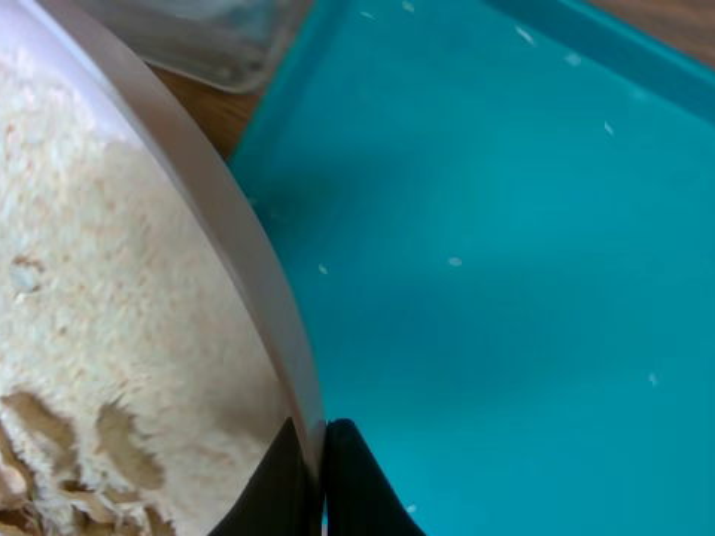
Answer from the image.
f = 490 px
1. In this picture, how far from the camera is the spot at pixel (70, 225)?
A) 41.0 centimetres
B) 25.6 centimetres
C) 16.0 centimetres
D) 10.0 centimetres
D
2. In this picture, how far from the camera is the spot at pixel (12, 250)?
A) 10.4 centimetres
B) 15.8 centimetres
A
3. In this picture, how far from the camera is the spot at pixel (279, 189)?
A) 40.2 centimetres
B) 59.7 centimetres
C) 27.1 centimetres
C
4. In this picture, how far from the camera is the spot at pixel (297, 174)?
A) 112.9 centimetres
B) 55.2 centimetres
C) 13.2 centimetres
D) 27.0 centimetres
D
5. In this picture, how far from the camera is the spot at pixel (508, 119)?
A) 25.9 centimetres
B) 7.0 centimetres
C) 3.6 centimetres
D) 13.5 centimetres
A
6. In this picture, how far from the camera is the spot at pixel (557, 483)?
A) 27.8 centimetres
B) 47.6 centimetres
A
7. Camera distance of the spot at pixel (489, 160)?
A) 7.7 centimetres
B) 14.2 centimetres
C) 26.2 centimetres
C
